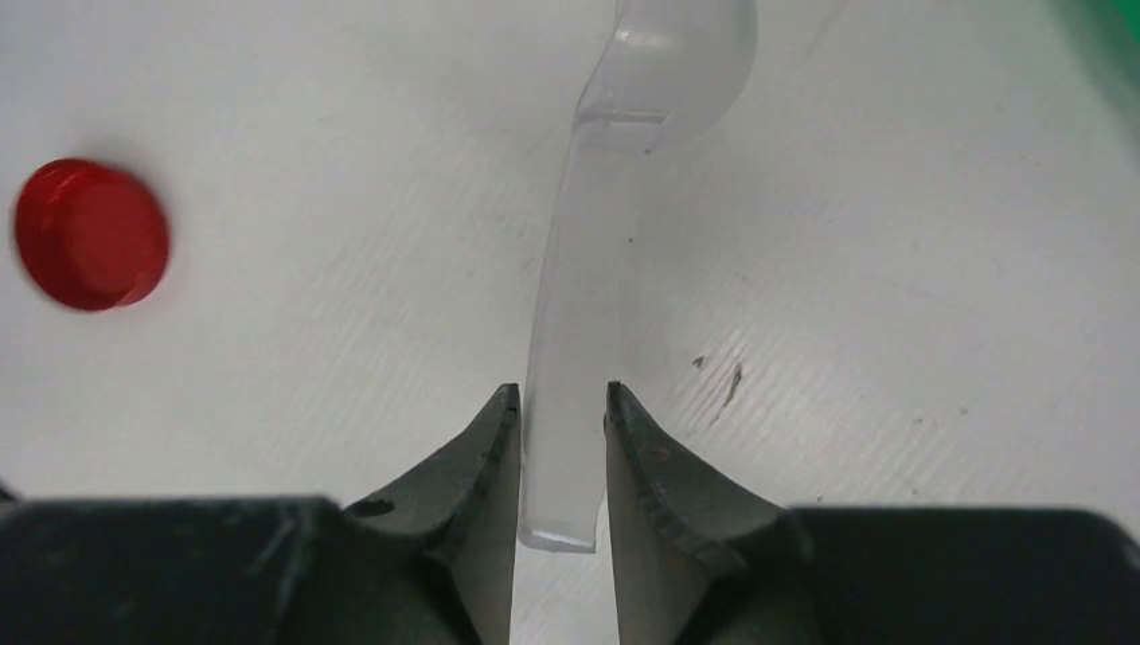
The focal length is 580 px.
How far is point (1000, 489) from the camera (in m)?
0.219
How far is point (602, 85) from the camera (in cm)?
21.9
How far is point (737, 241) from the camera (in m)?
0.221
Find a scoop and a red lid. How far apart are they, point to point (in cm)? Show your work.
Scoop: pixel (663, 90), depth ≈ 21.6 cm
Red lid: pixel (93, 234), depth ≈ 24.8 cm
Difference in the image plane ≈ 24.5 cm
Depth difference = 24.8 − 21.6 = 3.2 cm
Total distance = √(difference in the image plane² + depth difference²) = √(24.5² + 3.2²) = 24.7 cm
